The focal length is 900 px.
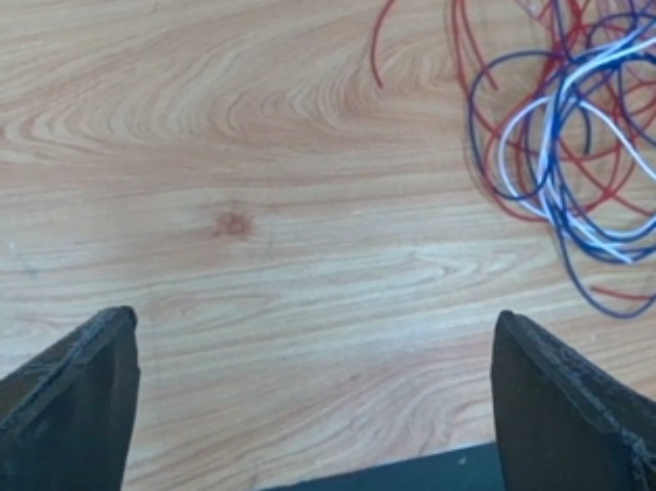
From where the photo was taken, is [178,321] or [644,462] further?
[178,321]

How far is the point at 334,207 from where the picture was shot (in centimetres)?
41.1

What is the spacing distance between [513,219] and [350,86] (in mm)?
100

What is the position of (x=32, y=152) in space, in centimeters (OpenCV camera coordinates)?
(-12.8, -4.0, 38.6)

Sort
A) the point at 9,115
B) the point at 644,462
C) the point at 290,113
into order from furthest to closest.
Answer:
the point at 290,113, the point at 9,115, the point at 644,462

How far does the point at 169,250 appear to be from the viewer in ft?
1.292

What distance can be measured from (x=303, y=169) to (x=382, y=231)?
1.82 inches

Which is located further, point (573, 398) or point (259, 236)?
point (259, 236)

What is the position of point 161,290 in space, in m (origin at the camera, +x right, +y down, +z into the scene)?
(-0.073, 0.019, 0.391)

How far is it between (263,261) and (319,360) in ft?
0.167

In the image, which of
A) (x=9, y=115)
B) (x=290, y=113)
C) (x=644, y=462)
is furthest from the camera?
(x=290, y=113)

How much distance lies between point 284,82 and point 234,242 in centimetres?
7.8

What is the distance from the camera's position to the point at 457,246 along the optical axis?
421mm

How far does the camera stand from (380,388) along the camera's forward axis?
0.406 metres

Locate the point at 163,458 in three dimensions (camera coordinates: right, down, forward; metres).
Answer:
(-0.070, 0.090, 0.383)

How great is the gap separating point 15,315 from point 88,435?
28.0cm

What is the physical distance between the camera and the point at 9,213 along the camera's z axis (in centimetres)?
38.1

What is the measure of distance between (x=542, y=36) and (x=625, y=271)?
4.83 inches

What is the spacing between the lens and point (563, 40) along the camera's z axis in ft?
1.461

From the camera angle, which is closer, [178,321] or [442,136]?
[178,321]

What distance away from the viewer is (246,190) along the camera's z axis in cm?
40.4

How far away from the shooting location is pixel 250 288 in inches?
15.72

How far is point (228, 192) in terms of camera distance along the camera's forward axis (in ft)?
1.319
